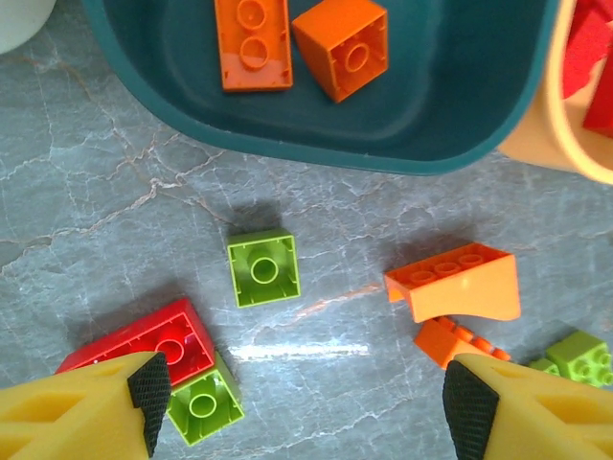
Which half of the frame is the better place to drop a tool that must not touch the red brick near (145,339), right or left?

right

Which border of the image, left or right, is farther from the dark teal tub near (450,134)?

left

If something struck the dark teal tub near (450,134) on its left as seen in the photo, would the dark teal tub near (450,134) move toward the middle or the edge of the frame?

the edge

